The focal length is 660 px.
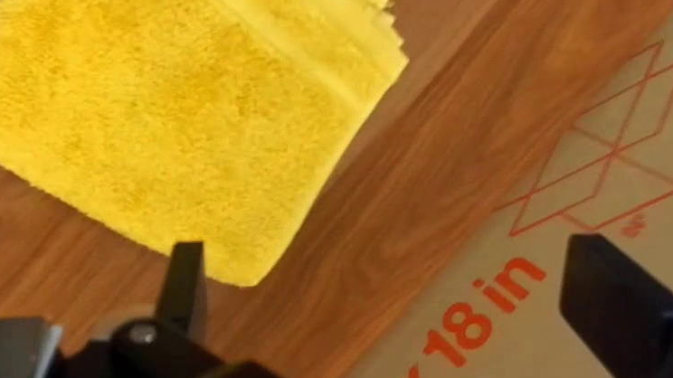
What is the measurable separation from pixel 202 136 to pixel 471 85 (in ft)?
0.510

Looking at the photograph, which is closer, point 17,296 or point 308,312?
point 17,296

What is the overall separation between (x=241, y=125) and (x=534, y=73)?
0.176 m

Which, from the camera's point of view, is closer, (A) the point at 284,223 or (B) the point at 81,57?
(B) the point at 81,57

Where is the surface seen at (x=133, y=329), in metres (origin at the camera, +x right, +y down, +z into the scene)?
(-0.035, 0.024, 0.111)

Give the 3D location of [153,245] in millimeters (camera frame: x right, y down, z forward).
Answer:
(-94, 29, 332)

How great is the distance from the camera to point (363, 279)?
394 millimetres

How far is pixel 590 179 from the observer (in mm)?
394

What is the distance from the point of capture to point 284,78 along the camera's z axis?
0.323m

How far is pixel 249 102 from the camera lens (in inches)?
12.67

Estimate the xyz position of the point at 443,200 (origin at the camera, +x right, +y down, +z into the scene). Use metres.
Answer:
(0.062, 0.007, 0.397)

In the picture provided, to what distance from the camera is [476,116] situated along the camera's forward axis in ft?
1.268

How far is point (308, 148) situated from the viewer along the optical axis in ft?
1.122

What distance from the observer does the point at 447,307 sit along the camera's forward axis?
401mm

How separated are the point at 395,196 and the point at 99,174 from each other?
0.165m

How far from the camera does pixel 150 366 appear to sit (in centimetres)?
10.0

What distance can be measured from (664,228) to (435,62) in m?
0.142

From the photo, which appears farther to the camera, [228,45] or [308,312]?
[308,312]

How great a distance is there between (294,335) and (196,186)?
0.115 metres

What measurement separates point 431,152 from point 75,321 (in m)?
0.215

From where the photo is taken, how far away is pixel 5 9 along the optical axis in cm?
27.0
